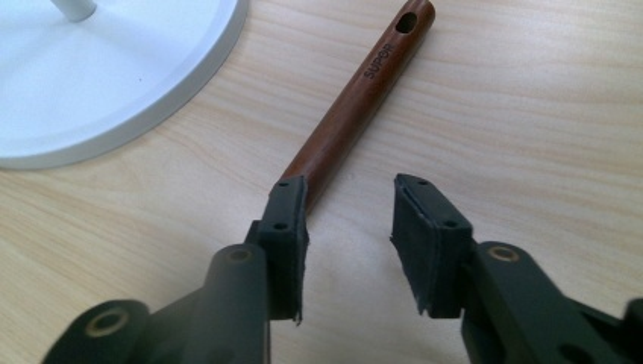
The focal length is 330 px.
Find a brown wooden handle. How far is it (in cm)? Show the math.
Position in the image: (325, 150)
Edges: (342, 89), (375, 111)
Span in the image = √((375 − 342)² + (111 − 89)²) = 40 px
Real span ≈ 1.8 cm
Depth = focal length × real span / span in the image = 330 × 1.8 / 40 = 14.8 cm
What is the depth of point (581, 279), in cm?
11.6
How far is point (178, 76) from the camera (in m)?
0.17
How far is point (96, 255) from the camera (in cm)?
14.6
